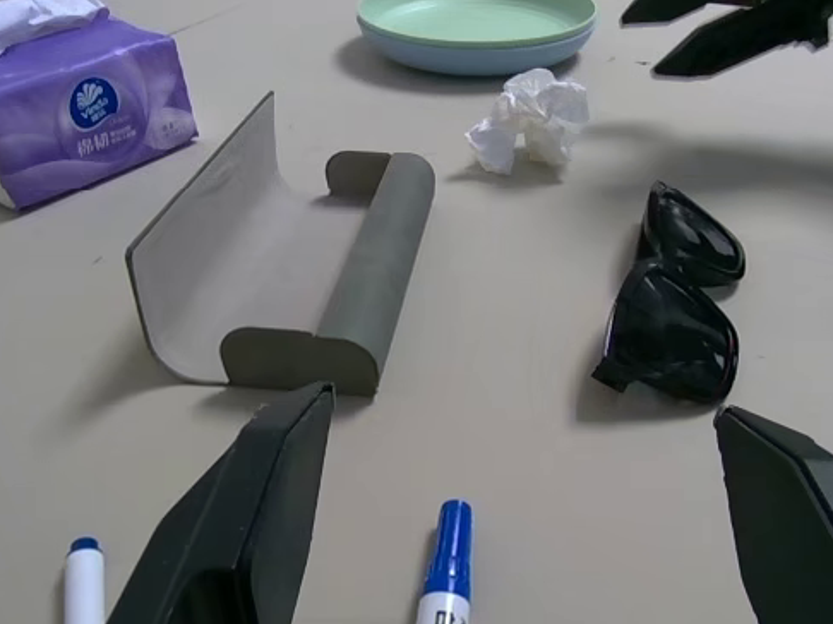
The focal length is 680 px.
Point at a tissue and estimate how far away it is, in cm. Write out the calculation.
Pixel: (539, 107)
Edges: (497, 100), (569, 155)
Size in the image = √((569 − 497)² + (155 − 100)²) = 91 px
True size ≈ 5.2 cm
Distance from the camera = focal length × true size ÷ size in the image = 680 × 5.2 ÷ 91 = 38.9 cm
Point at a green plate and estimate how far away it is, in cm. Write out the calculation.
Pixel: (439, 11)
Edges: (359, 11), (593, 11)
Size in the image = 593 − 359 = 234 px
True size ≈ 19.1 cm
Distance from the camera = focal length × true size ÷ size in the image = 680 × 19.1 ÷ 234 = 55.5 cm
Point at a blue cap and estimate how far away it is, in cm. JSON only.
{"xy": [451, 564], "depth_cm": 19.4}
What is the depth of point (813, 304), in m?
0.305
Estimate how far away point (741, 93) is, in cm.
49.0
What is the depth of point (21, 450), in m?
0.237
